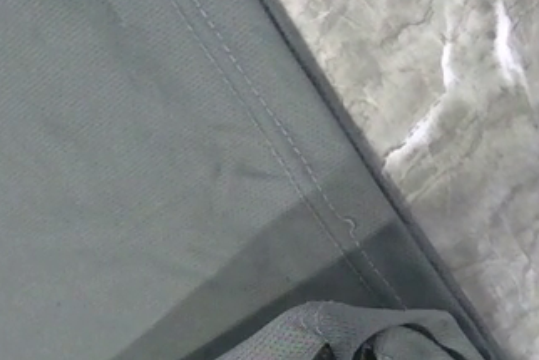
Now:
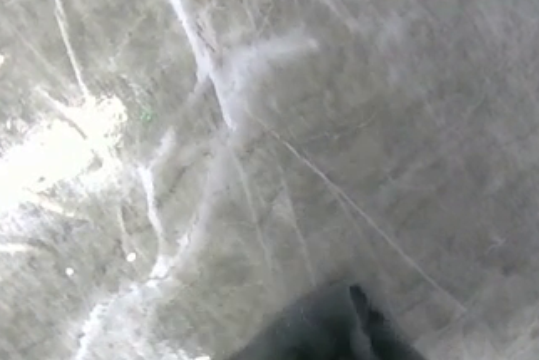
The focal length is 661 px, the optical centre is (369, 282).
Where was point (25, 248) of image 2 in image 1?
out of view
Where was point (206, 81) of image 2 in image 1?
out of view
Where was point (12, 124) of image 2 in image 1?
out of view
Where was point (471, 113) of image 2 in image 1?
out of view
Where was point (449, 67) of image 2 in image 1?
out of view
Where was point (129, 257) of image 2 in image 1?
out of view
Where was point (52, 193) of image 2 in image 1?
out of view
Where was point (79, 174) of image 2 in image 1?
out of view
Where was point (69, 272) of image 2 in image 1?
out of view
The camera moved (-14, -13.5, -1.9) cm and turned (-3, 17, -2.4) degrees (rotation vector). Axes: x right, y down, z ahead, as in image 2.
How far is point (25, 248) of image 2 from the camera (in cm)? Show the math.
Match in image 1: out of view, so can't triangulate
Depth ≈ 13.6 cm
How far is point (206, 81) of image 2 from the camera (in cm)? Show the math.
Match in image 1: out of view, so can't triangulate
Depth ≈ 12.8 cm
